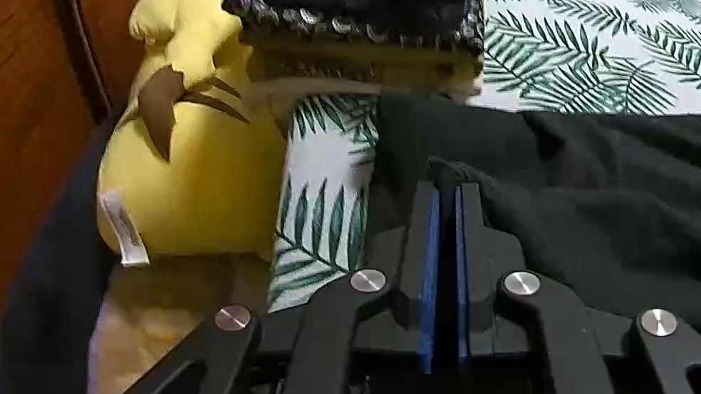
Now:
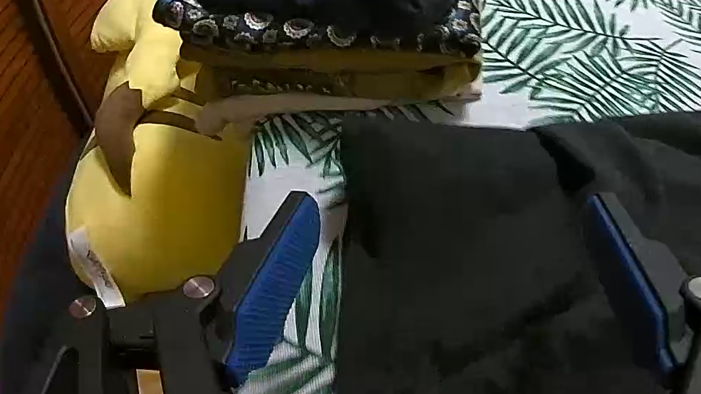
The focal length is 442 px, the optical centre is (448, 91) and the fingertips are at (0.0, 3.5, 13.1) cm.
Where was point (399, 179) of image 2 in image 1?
[419, 140]
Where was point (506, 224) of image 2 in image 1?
[498, 182]
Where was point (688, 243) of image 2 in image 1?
[639, 209]
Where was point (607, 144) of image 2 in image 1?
[580, 130]
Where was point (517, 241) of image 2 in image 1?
[505, 195]
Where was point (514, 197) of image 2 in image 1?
[506, 160]
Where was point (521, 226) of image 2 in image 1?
[509, 185]
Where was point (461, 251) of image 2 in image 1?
[462, 199]
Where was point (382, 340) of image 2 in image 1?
[397, 267]
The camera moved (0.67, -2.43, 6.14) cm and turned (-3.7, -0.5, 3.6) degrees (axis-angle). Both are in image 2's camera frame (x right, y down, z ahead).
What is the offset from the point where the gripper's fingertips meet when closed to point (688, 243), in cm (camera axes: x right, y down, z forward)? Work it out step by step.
Same point in image 1: (639, 209)
Lens distortion: too large to triangulate
Depth by eye ≈ 18.0 cm
Right of the camera ≈ 11.5 cm
Down from the camera ≈ 7.3 cm
Offset = (right, down, depth) − fingertips = (11.5, 7.3, 18.0) − (0.0, 3.5, 13.1) = (11.5, 3.8, 4.9) cm
Between the fingers? no
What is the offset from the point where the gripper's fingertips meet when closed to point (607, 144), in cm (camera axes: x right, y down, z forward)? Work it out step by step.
Same point in image 1: (580, 130)
Lens distortion: small
Without the rotation = (580, 130) rotated by (3.7, 0.5, -3.6) degrees = (585, 93)
Parallax in y = 93 − 144 = -51 px
Pixels from centre = 93 − 91 = 2 px
Depth = (focal length × move down − pixels from centre × move ahead) ÷ parallax = (442 × (-2.43) − 2 × 6.14) ÷ (-51) = (-1074.06 − 12.28) ÷ (-51) = -1086.34 ÷ (-51) = 21.3 cm
Right of the camera ≈ 8.0 cm
Down from the camera ≈ 2.7 cm
Offset = (right, down, depth) − fingertips = (8.0, 2.7, 21.3) − (0.0, 3.5, 13.1) = (8.0, -0.8, 8.2) cm
Between the fingers? no
